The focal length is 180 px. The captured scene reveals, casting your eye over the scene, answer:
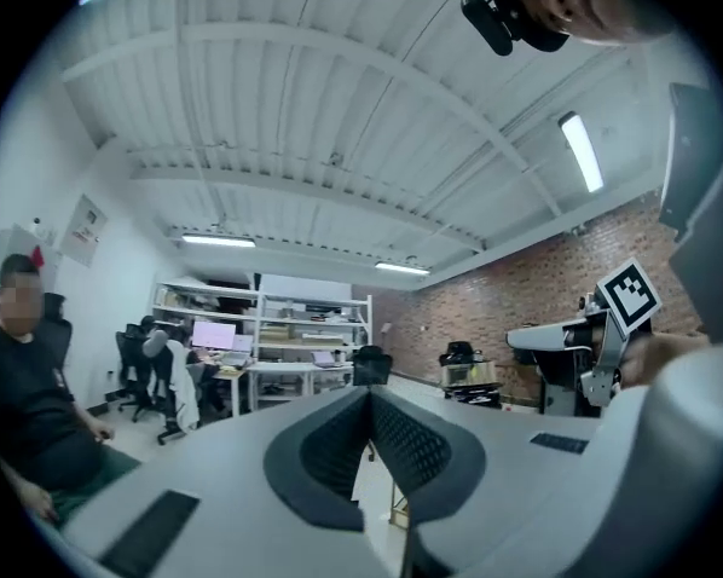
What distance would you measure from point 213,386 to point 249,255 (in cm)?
347.9

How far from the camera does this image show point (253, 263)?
4.577m

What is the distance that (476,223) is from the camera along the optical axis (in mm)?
3348

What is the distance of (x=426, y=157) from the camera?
2047mm

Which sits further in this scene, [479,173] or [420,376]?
[420,376]

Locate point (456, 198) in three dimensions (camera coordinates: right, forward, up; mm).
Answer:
(1645, 2751, 1586)

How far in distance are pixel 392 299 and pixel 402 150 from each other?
6.742m

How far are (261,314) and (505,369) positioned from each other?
549.6cm

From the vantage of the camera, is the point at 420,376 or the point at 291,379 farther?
the point at 420,376

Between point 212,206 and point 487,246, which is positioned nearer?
point 212,206

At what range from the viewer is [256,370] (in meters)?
2.571

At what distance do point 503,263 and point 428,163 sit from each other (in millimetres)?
2997

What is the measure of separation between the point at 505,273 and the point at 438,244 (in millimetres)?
1806

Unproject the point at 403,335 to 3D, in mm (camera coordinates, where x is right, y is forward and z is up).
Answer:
(1713, 7254, -1932)

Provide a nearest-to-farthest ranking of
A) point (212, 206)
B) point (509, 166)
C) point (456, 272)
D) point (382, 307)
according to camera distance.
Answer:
point (509, 166)
point (212, 206)
point (456, 272)
point (382, 307)

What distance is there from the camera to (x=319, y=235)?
162.33 inches

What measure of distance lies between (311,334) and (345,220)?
8.481 feet

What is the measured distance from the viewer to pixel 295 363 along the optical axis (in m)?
3.460

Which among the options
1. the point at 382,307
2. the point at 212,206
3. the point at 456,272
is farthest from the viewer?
the point at 382,307

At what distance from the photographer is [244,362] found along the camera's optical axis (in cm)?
254.9

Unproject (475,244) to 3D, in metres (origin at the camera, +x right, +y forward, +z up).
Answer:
(2.836, 3.983, 1.107)

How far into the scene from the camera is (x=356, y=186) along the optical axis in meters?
2.672

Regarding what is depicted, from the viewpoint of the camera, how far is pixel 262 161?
2.085m
